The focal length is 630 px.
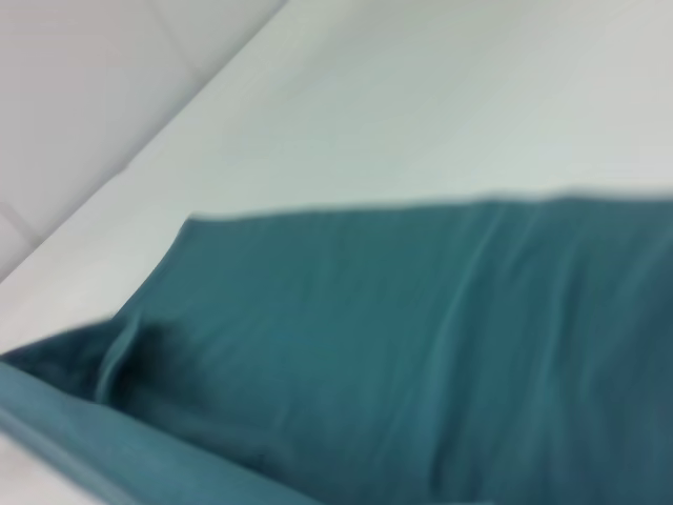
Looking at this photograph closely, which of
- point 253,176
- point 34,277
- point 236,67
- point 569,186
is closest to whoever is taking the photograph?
point 569,186

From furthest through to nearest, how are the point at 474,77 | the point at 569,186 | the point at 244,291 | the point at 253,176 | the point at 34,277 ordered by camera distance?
the point at 34,277, the point at 253,176, the point at 474,77, the point at 244,291, the point at 569,186

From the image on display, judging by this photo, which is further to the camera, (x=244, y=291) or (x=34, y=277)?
(x=34, y=277)

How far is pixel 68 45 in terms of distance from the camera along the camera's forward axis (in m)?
0.965

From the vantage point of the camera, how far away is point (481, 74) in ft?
2.095

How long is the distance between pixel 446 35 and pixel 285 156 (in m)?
0.236

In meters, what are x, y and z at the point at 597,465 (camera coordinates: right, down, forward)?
(0.119, 0.098, 0.300)

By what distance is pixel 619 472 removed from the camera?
0.961ft

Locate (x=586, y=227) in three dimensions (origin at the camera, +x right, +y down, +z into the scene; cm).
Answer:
(15.5, -1.7, 40.7)

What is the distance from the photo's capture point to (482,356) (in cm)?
37.5

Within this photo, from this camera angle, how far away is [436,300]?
1.406ft

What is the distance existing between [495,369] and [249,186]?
435 mm

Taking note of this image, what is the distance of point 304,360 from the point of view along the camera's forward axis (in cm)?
45.3

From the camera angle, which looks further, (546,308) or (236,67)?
(236,67)

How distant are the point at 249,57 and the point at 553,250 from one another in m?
0.832

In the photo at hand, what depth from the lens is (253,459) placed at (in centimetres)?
41.0

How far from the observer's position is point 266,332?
499 mm

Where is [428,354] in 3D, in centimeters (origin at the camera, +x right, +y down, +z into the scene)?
(5.4, 6.2, 39.8)

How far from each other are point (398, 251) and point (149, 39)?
2.486 ft

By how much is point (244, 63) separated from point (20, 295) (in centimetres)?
52.2

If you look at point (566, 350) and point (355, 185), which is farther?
point (355, 185)

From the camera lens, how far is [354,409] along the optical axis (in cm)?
39.7

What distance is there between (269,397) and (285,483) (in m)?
0.073
